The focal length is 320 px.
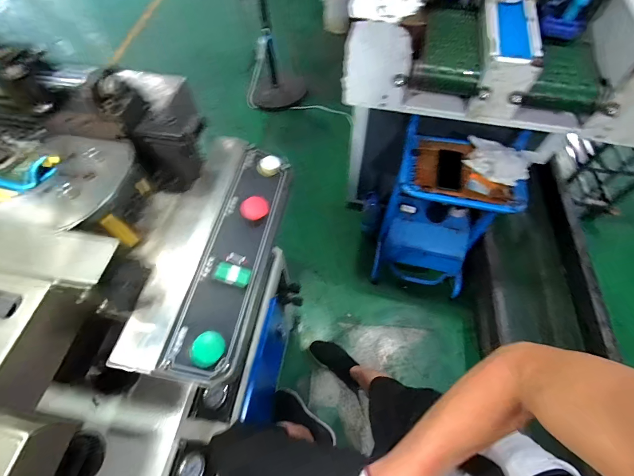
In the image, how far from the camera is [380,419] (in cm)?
72.6

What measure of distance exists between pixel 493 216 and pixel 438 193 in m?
0.51

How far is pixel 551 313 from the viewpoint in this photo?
1.27 m

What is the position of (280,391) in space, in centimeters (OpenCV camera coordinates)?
(-12.5, 53.0, 109.8)

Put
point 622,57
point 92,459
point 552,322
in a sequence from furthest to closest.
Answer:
1. point 552,322
2. point 622,57
3. point 92,459

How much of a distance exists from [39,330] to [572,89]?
1068 millimetres

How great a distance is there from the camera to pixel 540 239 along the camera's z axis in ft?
4.96

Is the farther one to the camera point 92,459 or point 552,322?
point 552,322

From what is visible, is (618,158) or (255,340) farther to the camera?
(618,158)

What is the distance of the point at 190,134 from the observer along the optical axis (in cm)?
48.4

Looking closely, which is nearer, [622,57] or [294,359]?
[622,57]

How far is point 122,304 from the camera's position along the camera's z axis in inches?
17.66

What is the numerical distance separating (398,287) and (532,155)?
0.75 meters

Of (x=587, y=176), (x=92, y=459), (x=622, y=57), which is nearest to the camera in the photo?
(x=92, y=459)

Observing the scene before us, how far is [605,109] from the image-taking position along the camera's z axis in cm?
71.2

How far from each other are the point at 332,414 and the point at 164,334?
100.5 centimetres

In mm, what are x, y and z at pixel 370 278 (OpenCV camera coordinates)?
(253, 194, 1517)

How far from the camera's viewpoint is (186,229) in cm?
52.5

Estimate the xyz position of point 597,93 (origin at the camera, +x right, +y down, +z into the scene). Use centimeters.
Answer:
(65.1, -33.4, 73.6)

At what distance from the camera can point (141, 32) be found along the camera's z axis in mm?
2267

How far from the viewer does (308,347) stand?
1367 mm

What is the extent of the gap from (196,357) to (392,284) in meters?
1.22

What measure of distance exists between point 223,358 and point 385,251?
45.00 inches
